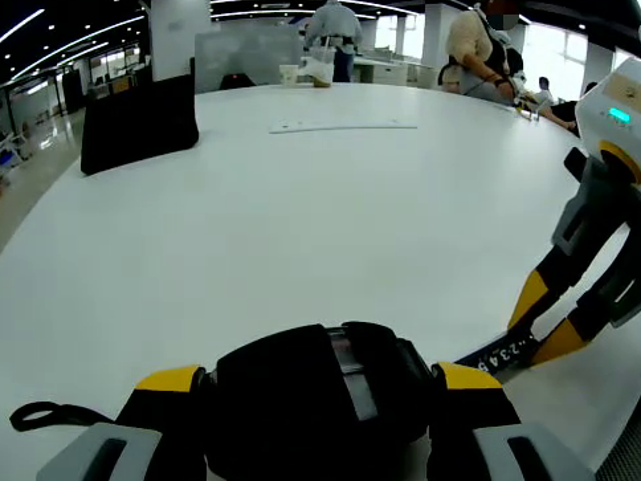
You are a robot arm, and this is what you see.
In terms of depth, which comes first from the camera: the case at (306, 412) or the point at (306, 141)?
Answer:
the case at (306, 412)
What depth would a depth sensor at the camera report for the point at (469, 134)?
Answer:
0.542 metres
Estimate the extra distance from the camera to the point at (217, 172) compared with the point at (404, 335).
Answer:
0.168 metres
If you measured straight from the case at (306, 412) to the point at (404, 335) with a ruler, what would you get?
Answer:
0.128 metres
